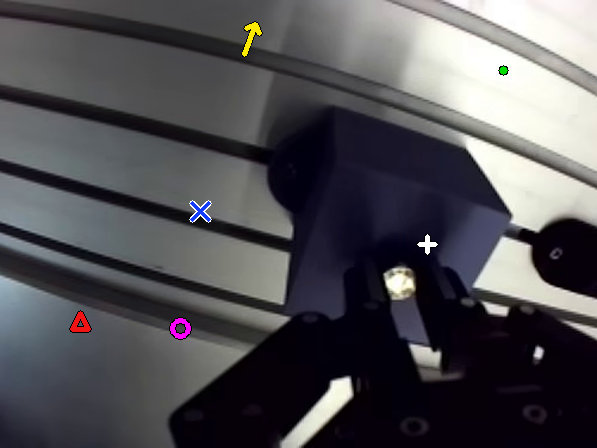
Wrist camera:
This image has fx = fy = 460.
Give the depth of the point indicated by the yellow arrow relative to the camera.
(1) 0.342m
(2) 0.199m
(2) 0.199m
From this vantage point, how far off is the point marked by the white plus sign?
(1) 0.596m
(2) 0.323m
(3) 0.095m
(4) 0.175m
(4) 0.175m
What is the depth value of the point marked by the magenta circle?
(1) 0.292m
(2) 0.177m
(1) 0.292m
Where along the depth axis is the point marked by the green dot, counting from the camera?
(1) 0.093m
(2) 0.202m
(2) 0.202m
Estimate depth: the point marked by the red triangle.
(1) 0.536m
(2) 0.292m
(2) 0.292m
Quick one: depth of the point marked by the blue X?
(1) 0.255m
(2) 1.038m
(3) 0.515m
(1) 0.255m
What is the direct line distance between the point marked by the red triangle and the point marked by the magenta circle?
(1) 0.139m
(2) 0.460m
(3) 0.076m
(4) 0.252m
(3) 0.076m
